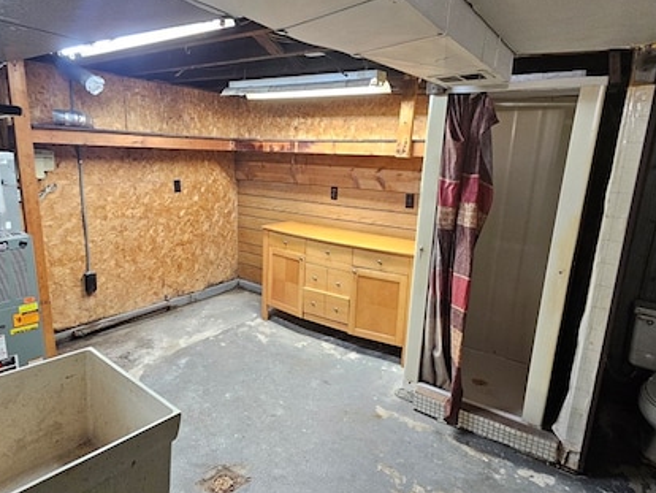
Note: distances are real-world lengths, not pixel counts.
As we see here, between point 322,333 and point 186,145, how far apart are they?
218 centimetres

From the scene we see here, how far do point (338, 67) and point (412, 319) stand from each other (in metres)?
1.93

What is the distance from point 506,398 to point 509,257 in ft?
3.26

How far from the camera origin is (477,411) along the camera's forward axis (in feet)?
8.04

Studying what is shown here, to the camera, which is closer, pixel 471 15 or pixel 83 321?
pixel 471 15

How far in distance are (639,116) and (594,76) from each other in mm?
261

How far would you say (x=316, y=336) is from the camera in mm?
3571

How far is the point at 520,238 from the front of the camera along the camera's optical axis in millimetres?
2966

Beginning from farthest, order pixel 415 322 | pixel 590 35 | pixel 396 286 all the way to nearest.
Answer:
1. pixel 396 286
2. pixel 415 322
3. pixel 590 35

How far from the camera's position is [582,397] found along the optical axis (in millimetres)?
2111

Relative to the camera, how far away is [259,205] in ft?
14.6

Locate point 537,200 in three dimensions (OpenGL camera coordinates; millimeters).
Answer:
(1436, 320, -2857)

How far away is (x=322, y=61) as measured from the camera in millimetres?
2950

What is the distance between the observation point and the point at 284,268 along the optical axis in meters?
3.65

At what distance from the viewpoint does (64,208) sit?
123 inches

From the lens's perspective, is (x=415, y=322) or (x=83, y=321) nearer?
(x=415, y=322)

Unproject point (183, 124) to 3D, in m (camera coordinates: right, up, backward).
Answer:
(-1.40, 1.17, -3.76)

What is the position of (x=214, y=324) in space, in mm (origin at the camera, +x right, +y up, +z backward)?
(-1079, -728, -3727)

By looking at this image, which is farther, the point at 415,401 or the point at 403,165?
the point at 403,165

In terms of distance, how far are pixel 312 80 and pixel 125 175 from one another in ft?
6.15

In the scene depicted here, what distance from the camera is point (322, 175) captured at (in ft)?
12.9

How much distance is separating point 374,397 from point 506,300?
1235 millimetres

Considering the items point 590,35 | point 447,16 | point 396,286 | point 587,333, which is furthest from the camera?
point 396,286
